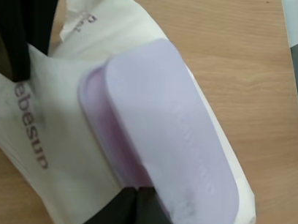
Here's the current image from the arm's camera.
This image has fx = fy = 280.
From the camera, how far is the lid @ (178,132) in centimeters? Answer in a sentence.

The depth is 13.3 cm.

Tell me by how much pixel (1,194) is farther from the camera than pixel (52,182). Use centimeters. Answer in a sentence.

The gap is 5.2 cm.

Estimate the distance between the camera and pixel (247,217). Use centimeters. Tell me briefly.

Looks like 17.5 cm.

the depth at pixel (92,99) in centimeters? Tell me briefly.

Roughly 11.5 cm from the viewpoint.

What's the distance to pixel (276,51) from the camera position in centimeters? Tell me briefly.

Roughly 33.3 cm.

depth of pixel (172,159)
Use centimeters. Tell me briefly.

12.5 cm or so.

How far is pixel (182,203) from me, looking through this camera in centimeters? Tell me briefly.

Roughly 12.3 cm.

